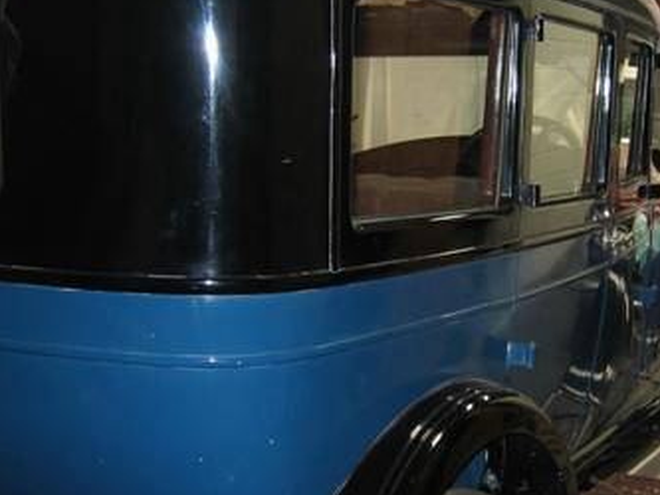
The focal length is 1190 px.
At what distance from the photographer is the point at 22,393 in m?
2.27

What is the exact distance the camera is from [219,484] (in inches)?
83.4

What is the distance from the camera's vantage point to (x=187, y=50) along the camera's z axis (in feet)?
6.83

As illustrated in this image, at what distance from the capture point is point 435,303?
2490 mm

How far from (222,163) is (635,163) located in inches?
85.7

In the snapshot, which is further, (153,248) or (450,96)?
(450,96)

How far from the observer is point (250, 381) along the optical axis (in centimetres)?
208

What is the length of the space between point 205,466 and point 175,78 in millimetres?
674

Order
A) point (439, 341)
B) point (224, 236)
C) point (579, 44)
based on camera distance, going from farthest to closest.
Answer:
point (579, 44) > point (439, 341) > point (224, 236)

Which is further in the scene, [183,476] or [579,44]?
[579,44]

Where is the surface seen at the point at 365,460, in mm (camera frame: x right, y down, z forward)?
(68, 409, 2277)

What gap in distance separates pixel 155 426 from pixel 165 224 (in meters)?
0.36

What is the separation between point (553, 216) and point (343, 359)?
1.04 meters

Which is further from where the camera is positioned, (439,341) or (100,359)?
(439,341)

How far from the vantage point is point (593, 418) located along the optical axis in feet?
11.8

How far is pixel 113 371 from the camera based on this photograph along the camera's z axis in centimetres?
213

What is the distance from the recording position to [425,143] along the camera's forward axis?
9.03 ft

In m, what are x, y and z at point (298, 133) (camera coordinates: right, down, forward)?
(-0.05, -0.20, 2.14)

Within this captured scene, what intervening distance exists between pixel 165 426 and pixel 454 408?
0.61m

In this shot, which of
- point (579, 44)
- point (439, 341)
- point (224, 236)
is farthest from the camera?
point (579, 44)

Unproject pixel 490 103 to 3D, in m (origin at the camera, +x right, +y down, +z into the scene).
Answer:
(0.37, -0.33, 2.77)

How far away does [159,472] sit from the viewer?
2.15 meters

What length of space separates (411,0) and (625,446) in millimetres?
2046
